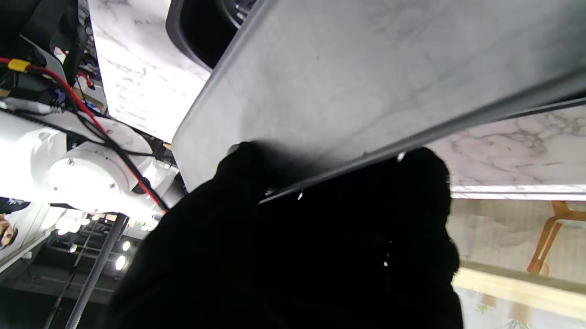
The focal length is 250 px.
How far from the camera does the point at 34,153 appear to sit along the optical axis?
0.249m

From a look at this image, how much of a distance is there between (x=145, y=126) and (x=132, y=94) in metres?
0.249

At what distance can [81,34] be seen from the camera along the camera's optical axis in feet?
3.516

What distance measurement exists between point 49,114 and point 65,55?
1148 millimetres

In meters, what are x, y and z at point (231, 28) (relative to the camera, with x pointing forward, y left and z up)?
(0.266, 0.060, 0.157)

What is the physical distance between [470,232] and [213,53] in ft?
2.428

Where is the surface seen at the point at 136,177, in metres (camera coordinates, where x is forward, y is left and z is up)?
(0.290, 0.175, -0.004)

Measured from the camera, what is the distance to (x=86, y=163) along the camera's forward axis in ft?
0.872

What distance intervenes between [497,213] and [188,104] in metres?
0.786

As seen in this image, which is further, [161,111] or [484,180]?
[161,111]

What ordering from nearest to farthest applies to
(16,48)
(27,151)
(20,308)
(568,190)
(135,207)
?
(27,151)
(135,207)
(568,190)
(16,48)
(20,308)

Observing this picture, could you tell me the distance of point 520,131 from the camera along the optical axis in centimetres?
29.2

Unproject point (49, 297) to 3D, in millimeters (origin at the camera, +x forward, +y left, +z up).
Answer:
(4203, 4074, -2105)

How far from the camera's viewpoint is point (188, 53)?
0.252 metres

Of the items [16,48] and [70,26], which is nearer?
[16,48]

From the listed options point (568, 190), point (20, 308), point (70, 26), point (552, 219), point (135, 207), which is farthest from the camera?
point (20, 308)

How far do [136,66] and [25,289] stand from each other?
5.868 m

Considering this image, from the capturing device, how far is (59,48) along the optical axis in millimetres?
1010

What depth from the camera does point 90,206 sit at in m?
0.292

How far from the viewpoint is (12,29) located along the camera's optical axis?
2.255ft

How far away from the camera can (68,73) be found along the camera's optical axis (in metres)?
1.018

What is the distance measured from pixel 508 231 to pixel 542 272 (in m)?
0.105
